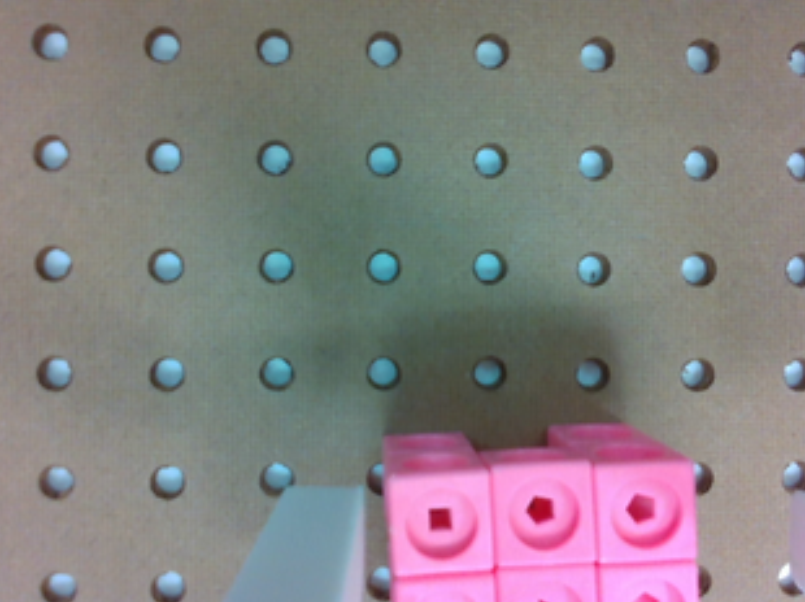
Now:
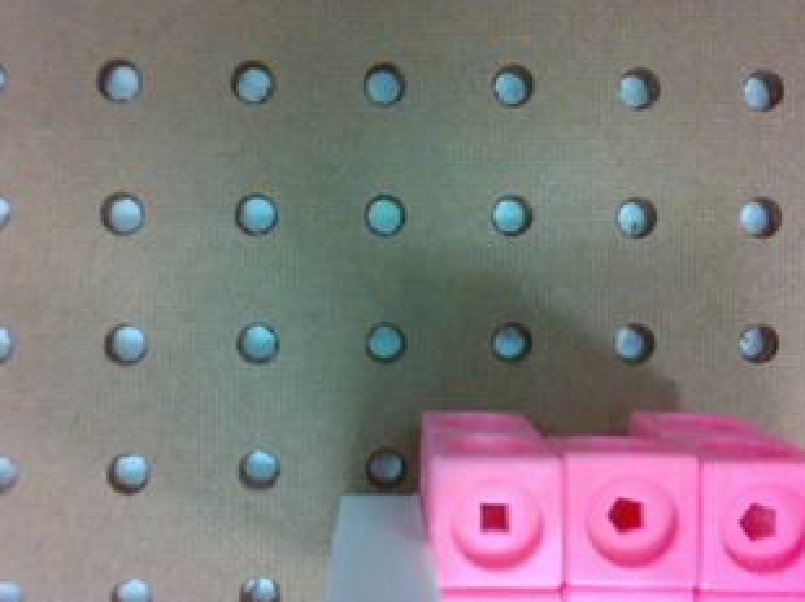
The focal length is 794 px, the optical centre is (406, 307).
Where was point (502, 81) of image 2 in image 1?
[481, 156]
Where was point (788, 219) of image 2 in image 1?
[721, 270]
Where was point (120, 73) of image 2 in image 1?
[165, 149]
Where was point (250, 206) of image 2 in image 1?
[271, 259]
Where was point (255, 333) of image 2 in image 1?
[275, 364]
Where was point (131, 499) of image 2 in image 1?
[169, 503]
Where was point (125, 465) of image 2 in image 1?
[165, 475]
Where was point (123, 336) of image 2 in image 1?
[164, 366]
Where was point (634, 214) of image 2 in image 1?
[593, 265]
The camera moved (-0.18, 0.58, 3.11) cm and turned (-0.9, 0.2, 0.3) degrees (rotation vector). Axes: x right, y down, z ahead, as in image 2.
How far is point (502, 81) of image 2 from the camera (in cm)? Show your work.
Same point in image 1: (481, 156)
Lens distortion: small
With the camera's turn undone = (481, 156) rotated by (0.9, -0.2, -0.3) degrees = (478, 143)
Parallax in y = 143 - 81 = 62 px
Pixels from centre = 143 - 307 = -164 px
Depth = (focal length × move down - pixels from centre × move ahead) / parallax = (794 × 0.58 - (-164) × 3.11) / 62 = (460.52 - (-510.04)) / 62 = 970.56 / 62 = 15.7 cm
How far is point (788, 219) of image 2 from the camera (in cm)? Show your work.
Same point in image 1: (721, 270)
Lens distortion: small
With the camera's turn undone = (721, 270) rotated by (0.9, -0.2, -0.3) degrees = (718, 256)
Parallax in x = 718 - 788 = -70 px
Pixels from centre = 718 - 406 = 312 px
Depth = (focal length × move right - pixels from centre × move ahead) / parallax = (794 × (-0.18) - 312 × 3.11) / (-70) = (-142.92 - 970.32) / (-70) = -1113.24 / (-70) = 15.9 cm
